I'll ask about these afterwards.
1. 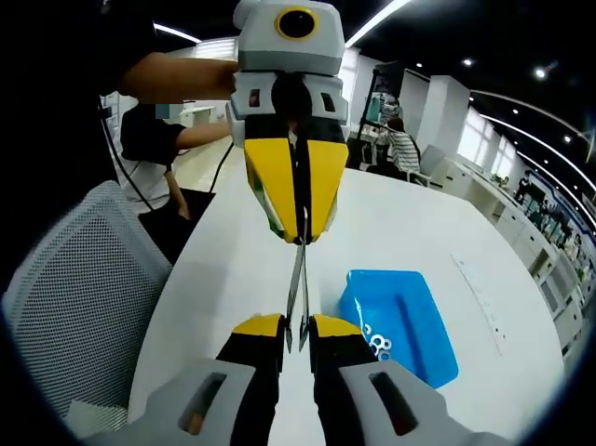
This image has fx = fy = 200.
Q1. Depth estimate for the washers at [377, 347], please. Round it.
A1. 19 cm.

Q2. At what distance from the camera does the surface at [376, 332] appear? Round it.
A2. 22 cm.

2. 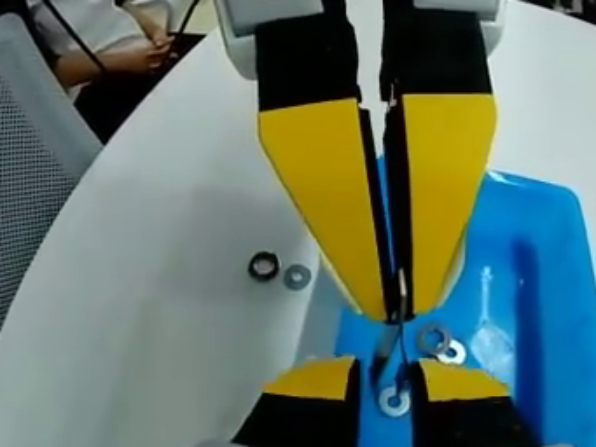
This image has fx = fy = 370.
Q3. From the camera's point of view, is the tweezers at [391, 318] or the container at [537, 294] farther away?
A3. The container.

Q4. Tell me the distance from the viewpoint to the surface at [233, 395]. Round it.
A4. 18 cm.

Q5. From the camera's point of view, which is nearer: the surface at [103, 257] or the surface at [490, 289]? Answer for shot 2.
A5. The surface at [490, 289].

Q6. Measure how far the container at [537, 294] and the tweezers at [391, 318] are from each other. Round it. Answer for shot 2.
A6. 16 cm.

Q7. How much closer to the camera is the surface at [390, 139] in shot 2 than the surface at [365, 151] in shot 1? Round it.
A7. 207 cm.

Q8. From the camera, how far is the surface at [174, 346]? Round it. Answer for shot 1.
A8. 16 cm.

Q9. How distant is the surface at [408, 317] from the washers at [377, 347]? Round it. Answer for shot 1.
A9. 8 cm.

